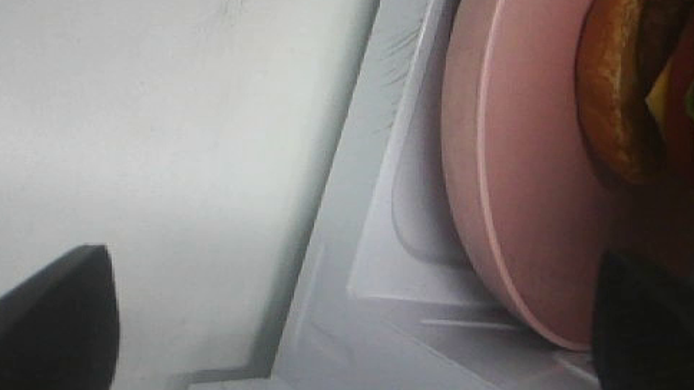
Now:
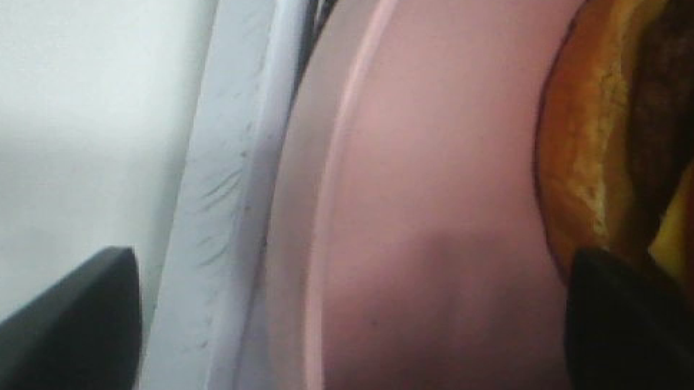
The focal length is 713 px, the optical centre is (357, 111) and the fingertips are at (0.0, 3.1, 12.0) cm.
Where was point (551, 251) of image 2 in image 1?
[579, 126]
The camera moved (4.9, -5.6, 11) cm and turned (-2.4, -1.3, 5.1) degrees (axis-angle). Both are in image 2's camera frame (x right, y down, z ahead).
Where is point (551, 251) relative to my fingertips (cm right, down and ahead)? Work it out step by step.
Same point in image 1: (579, 126)
Lens distortion: small
With the camera's turn undone = (579, 126) rotated by (2.4, 1.3, -5.1) degrees = (596, 75)
Shift in y = 75 − 251 = -176 px
Pixels from centre = 75 − 111 = -36 px
Depth = (focal length × move down − pixels from centre × move ahead) / shift = (713 × (-5.6) − (-36) × 11) / (-176) = (-3992.8 − (-396)) / (-176) = -3596.8 / (-176) = 20.4 cm
Right of the camera = (x − centre x) × depth / focal length = (551 − 357) × 20.4 / 713 = 5.6 cm
Down from the camera = (y − centre y) × depth / focal length = (251 − 111) × 20.4 / 713 = 4.0 cm
Offset = (right, down, depth) − fingertips = (5.6, 4.0, 20.4) − (0.0, 3.1, 12.0) = (5.6, 0.9, 8.4) cm
If I closed now, would that point be between the fingertips? no
